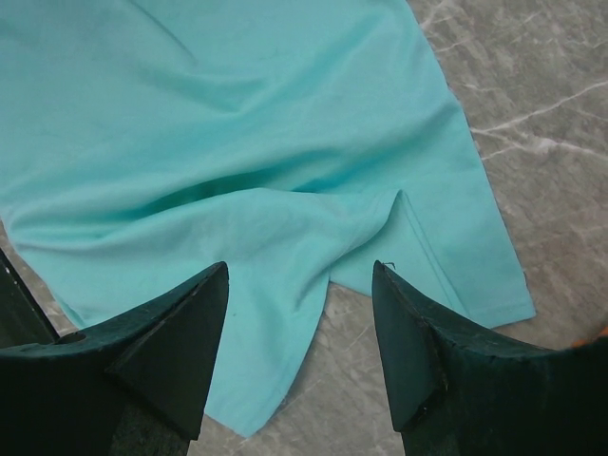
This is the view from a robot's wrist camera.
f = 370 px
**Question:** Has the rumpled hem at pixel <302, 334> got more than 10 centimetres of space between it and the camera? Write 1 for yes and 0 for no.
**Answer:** 1

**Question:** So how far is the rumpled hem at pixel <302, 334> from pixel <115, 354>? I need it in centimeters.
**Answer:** 25.6 centimetres.

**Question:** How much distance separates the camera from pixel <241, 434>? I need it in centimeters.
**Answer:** 30.1 centimetres.

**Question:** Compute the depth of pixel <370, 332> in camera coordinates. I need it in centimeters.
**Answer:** 31.0 centimetres.

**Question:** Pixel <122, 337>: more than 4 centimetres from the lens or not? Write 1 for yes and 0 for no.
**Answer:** 1

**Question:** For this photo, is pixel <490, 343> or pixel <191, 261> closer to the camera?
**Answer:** Pixel <490, 343>.

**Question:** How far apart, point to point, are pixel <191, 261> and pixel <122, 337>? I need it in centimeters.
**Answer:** 25.3 centimetres.

